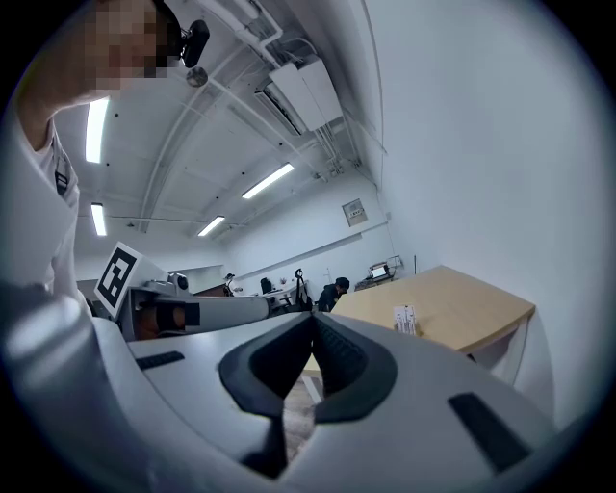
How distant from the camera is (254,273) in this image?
4.749 m

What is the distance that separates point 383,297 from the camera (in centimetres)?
98.4

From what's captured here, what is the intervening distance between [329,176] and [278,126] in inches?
68.49

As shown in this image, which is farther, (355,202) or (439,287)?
(355,202)

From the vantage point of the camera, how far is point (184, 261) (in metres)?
3.803

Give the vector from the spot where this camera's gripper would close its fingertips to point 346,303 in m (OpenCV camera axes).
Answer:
(0.305, 0.446, 1.027)

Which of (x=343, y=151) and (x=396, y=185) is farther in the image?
(x=343, y=151)

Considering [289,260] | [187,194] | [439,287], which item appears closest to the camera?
[439,287]

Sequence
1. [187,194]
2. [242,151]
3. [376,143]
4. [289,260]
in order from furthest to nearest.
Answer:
[289,260] > [187,194] > [242,151] > [376,143]

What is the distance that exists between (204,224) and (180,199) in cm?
133.2

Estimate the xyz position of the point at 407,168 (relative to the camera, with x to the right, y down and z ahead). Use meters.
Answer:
(0.869, -0.670, 1.083)

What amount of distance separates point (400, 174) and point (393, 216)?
1343 mm

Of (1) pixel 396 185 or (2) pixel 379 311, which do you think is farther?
(1) pixel 396 185

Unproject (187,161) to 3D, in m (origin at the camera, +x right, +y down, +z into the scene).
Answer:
(-2.202, -1.464, 1.914)

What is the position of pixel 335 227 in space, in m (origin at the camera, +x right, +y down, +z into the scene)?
(0.590, -0.380, 3.457)

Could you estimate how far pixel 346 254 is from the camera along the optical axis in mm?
3433

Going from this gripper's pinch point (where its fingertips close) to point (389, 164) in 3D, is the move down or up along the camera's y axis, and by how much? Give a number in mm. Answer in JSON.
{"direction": "up", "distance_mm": 1007}

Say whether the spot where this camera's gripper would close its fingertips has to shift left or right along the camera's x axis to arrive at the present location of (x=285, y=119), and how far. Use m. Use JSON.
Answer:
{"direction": "left", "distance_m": 0.312}

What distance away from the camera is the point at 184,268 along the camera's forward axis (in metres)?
3.755

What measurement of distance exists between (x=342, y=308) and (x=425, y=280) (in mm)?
680

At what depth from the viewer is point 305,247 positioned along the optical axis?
3.812 m

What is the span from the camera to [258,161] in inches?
103.98

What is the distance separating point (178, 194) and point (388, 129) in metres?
3.975

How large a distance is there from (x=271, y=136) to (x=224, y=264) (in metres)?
4.816

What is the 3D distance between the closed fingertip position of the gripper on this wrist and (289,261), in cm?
410.3

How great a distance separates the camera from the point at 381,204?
2.967 m

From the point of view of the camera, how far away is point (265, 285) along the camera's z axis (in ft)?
14.444
